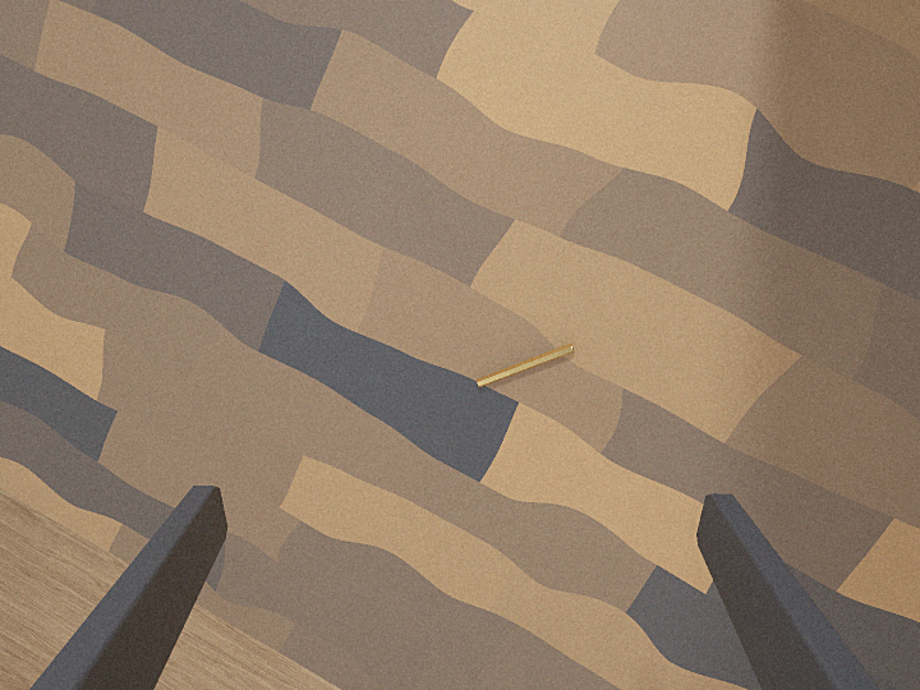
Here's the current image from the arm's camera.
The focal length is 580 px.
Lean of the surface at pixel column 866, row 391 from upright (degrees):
90°
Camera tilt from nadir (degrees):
19°
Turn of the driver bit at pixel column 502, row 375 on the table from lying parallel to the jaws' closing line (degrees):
26°
